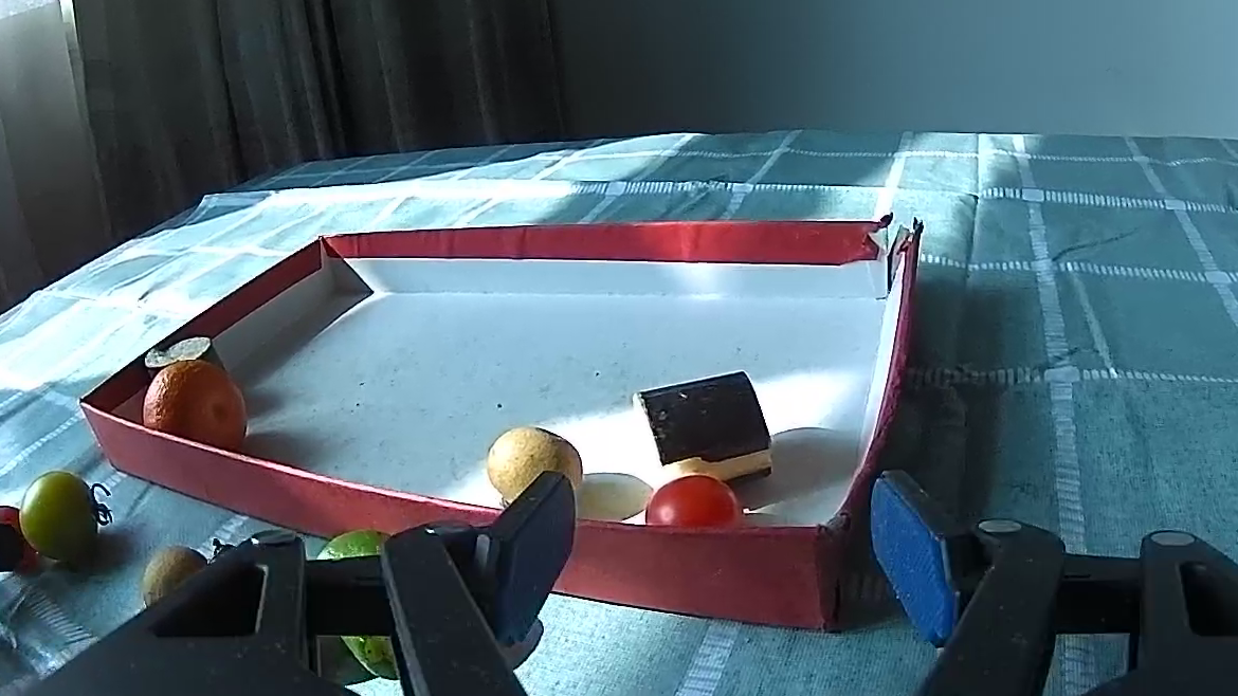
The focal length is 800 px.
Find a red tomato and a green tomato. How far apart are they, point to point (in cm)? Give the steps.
Red tomato: at (693, 498), depth ≈ 20.3 cm
Green tomato: at (376, 665), depth ≈ 15.8 cm
Offset in the image plane ≈ 8.0 cm
Depth offset = 20.3 - 15.8 = 4.5 cm
Straight-line distance = √(offset in the image plane² + depth offset²) = √(8.0² + 4.5²) = 9.2 cm
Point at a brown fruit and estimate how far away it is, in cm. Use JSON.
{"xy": [194, 403], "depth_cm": 25.0}
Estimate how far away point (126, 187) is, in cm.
82.7
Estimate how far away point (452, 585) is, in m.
0.077
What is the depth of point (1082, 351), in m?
0.285
